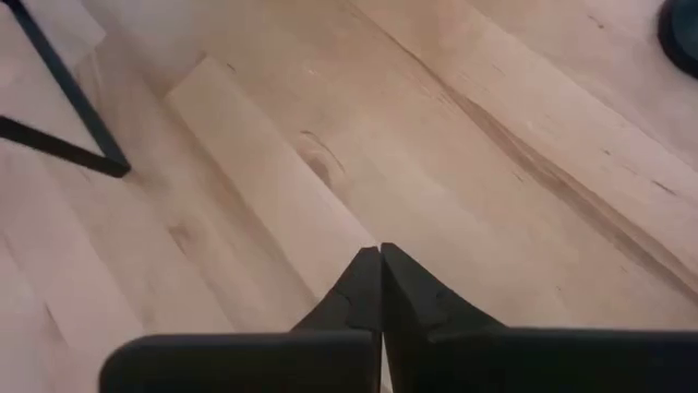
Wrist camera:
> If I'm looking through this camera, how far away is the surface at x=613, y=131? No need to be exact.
183 millimeters.
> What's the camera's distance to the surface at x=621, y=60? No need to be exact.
189 millimeters.
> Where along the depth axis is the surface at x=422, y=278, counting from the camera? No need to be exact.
79 millimeters.
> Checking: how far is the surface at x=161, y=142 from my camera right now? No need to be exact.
233 millimeters.
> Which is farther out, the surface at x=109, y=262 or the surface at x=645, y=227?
The surface at x=109, y=262.
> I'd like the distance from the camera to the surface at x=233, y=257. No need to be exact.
208 millimeters.
